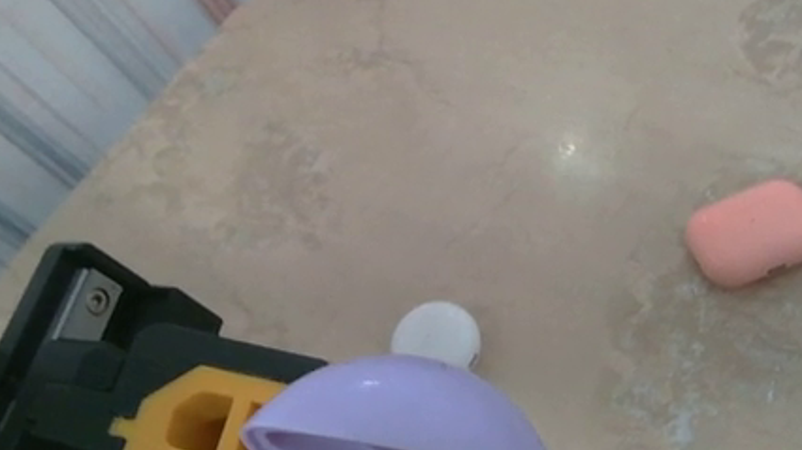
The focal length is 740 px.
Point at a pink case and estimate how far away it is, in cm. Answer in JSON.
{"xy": [761, 230], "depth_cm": 35.4}
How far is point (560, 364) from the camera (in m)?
0.381
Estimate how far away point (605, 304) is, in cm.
38.9
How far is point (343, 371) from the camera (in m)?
0.105
